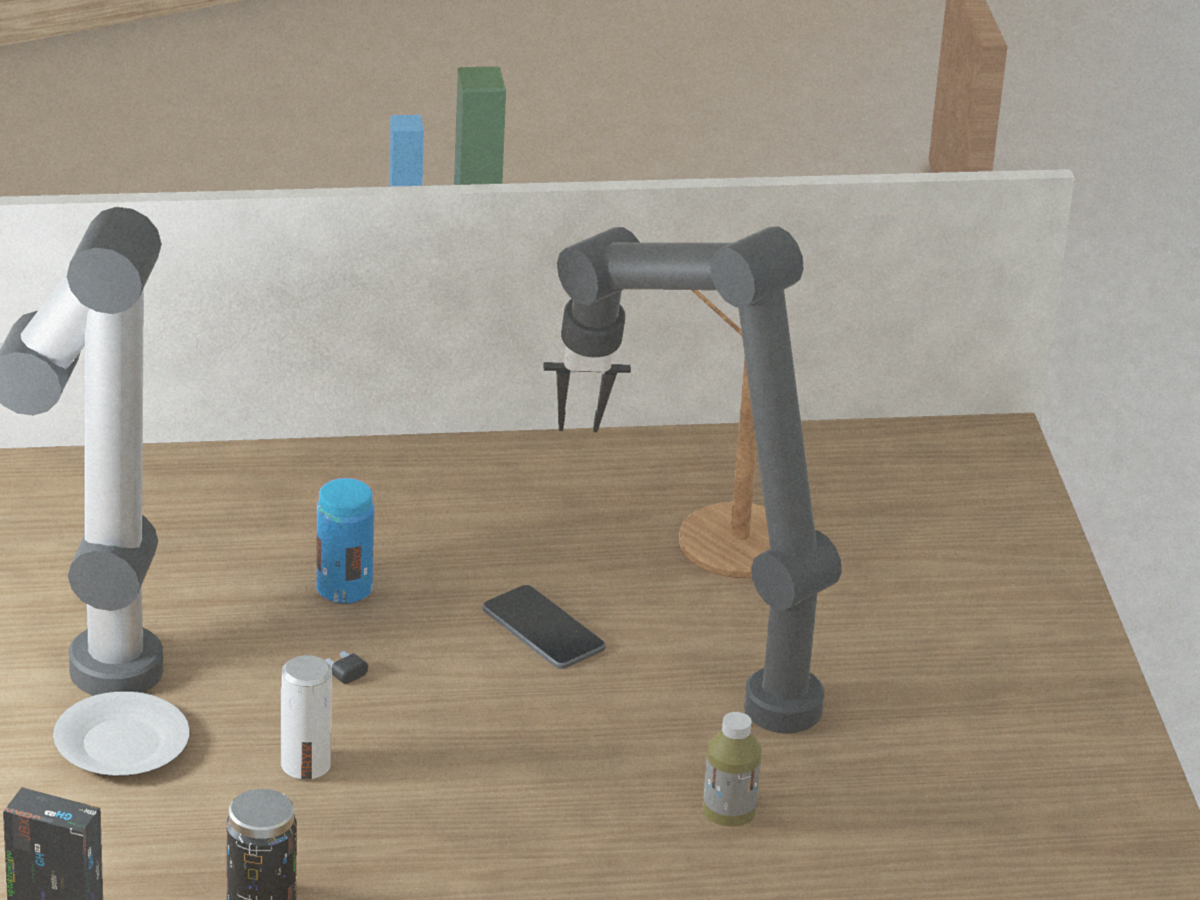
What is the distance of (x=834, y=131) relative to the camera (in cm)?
701.8

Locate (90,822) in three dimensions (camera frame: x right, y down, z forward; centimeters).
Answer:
(-50.0, 36.6, 378.6)

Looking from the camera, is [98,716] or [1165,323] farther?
[1165,323]

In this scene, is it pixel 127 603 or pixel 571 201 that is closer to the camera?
pixel 127 603

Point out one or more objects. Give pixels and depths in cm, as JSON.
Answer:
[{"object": "can", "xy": [306, 717], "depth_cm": 408.9}, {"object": "plate", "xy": [121, 733], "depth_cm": 418.6}]

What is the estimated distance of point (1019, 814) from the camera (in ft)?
13.62

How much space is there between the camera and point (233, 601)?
440.5 centimetres

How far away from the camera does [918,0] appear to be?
7.47 metres

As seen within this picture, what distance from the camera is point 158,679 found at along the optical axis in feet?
13.99

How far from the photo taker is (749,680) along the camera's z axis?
14.013 ft

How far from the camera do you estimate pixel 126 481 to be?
410.9cm

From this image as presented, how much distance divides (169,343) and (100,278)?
0.65 meters

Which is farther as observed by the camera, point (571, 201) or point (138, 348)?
point (571, 201)

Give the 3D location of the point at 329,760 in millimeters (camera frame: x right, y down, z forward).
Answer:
(-291, 334, 4145)

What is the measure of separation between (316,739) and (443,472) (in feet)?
2.02

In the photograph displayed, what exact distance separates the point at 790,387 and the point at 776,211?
569 millimetres

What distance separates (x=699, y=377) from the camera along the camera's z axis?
4.72m

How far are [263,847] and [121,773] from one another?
0.29 meters
